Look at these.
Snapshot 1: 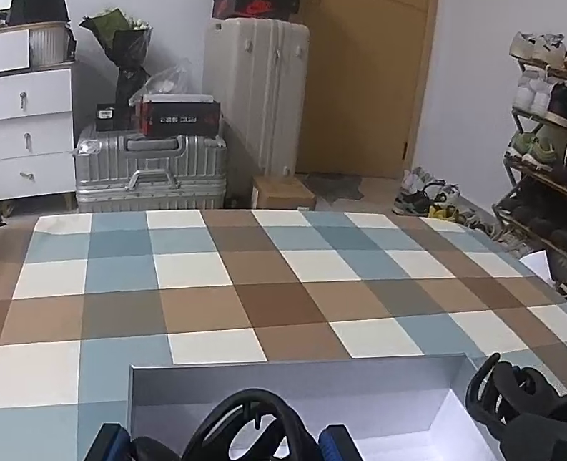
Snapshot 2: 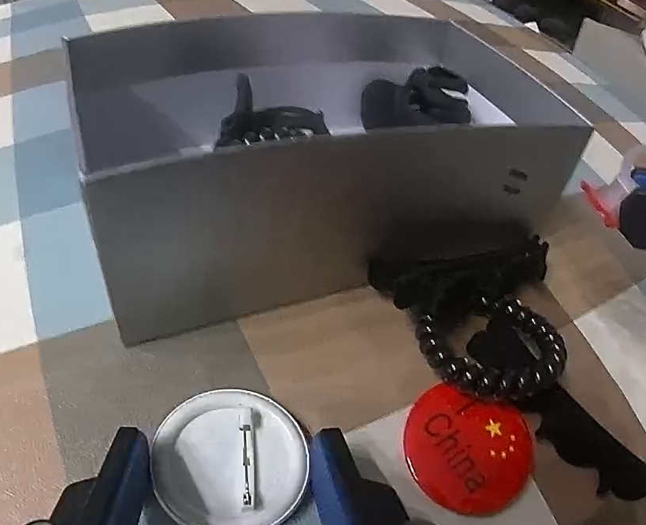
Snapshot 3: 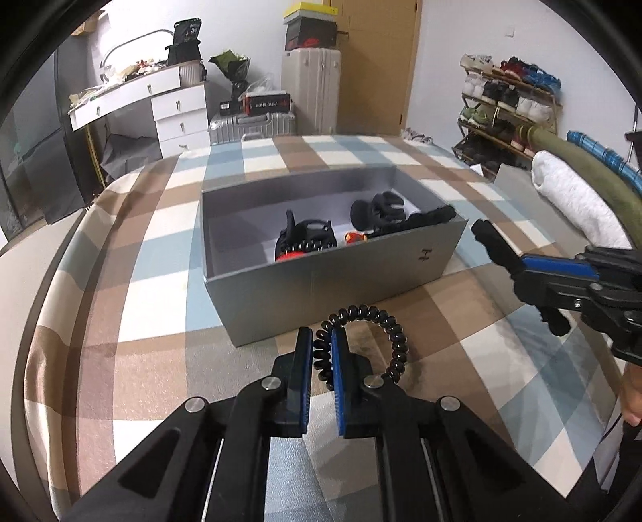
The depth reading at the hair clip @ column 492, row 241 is 11.0 centimetres.
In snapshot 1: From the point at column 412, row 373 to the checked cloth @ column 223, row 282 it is 20.0 centimetres.
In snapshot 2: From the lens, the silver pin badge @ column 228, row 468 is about 11.6 centimetres away.
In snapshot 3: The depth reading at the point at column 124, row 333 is 14.3 centimetres.
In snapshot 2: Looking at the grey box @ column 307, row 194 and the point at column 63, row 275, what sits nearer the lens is the grey box @ column 307, row 194.
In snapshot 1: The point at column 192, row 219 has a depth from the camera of 49.8 centimetres.
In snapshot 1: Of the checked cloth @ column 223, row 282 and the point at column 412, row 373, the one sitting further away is the checked cloth @ column 223, row 282.
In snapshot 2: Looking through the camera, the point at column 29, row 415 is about 11.5 centimetres away.
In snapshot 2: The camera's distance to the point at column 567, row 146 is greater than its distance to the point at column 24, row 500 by 6.7 centimetres.
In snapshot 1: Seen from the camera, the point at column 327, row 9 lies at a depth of 195.2 centimetres.
